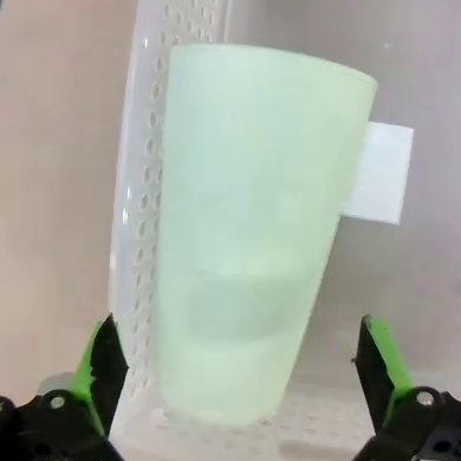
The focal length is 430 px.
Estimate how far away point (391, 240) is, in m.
0.219
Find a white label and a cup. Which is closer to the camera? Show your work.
White label: at (384, 174), depth: about 21.8 cm
Cup: at (252, 231), depth: about 14.1 cm
Depths: 14.1 < 21.8
Answer: cup
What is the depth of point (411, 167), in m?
0.215
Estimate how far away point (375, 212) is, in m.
0.220
